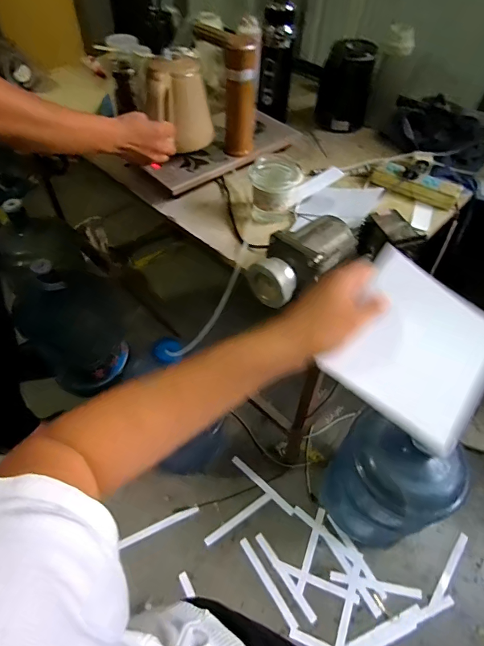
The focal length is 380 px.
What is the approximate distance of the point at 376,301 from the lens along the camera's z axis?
1.093 ft

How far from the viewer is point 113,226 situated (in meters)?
1.540

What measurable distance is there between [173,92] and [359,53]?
0.467 m

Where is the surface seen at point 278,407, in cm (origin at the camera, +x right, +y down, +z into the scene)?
(10.9, 25.2, 112.8)

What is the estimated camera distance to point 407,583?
936 millimetres

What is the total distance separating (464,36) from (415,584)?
4.840ft

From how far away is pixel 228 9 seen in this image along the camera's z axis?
122.9 centimetres

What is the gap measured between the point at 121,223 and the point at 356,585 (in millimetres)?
1443

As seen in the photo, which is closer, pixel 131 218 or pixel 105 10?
pixel 131 218

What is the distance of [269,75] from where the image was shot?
0.867 m

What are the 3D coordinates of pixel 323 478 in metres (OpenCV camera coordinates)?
(0.227, 0.436, 1.062)

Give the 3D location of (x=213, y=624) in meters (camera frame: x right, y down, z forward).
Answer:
(-0.031, 0.337, 0.424)

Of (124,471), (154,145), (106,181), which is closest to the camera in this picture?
(124,471)

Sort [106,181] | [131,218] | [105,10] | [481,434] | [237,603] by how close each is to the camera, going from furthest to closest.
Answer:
1. [105,10]
2. [131,218]
3. [106,181]
4. [481,434]
5. [237,603]

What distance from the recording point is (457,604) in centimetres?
89.4

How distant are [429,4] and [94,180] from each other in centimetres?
118.0

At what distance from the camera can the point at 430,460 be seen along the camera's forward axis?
0.765 metres

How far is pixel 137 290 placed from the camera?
4.550 feet

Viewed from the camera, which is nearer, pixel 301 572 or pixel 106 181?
pixel 301 572

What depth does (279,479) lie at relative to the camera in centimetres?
109.2

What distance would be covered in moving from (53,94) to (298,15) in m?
0.877

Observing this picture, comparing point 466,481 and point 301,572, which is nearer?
point 466,481

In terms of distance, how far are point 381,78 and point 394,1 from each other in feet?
1.622
